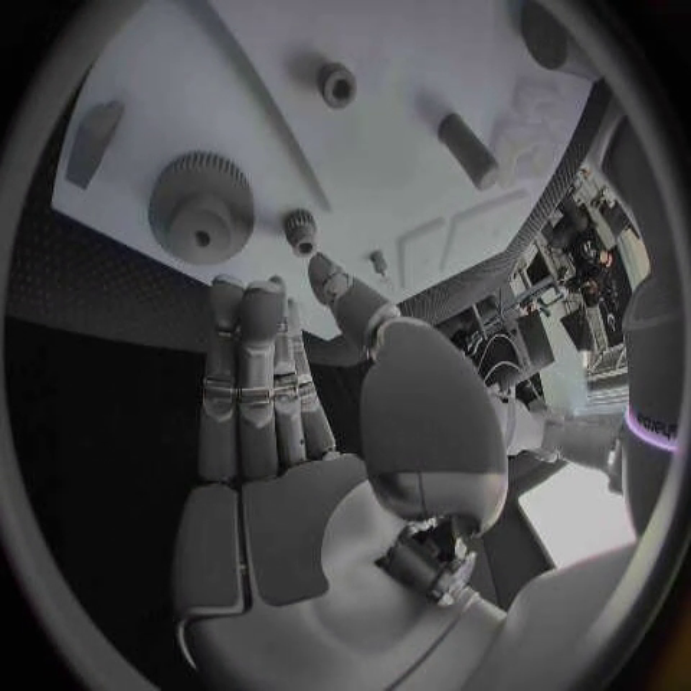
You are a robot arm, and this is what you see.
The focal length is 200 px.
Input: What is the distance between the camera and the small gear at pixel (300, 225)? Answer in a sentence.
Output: By my estimate, the small gear at pixel (300, 225) is 11.5 centimetres from the camera.
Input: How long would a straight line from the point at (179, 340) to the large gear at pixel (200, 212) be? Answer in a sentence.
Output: The distance from the point at (179, 340) to the large gear at pixel (200, 212) is 17.7 centimetres.
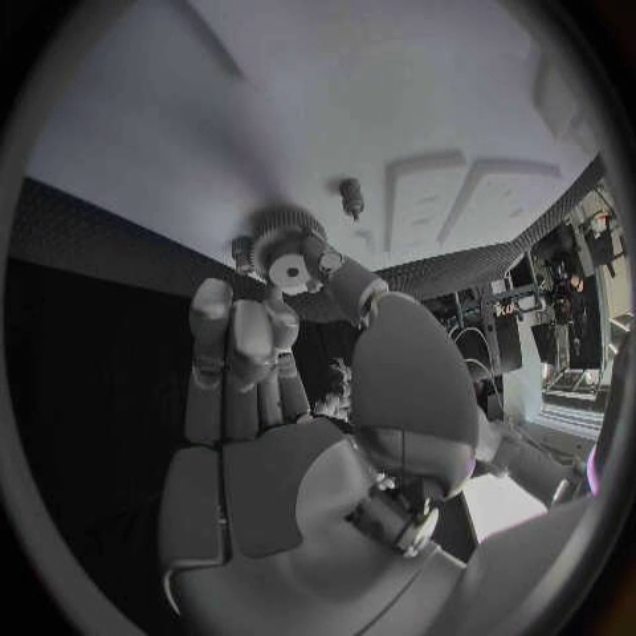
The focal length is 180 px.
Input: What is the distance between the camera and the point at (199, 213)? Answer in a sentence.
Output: By my estimate, the point at (199, 213) is 10.0 centimetres from the camera.
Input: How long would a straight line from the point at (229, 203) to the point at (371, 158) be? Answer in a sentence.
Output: The distance from the point at (229, 203) to the point at (371, 158) is 8.9 centimetres.
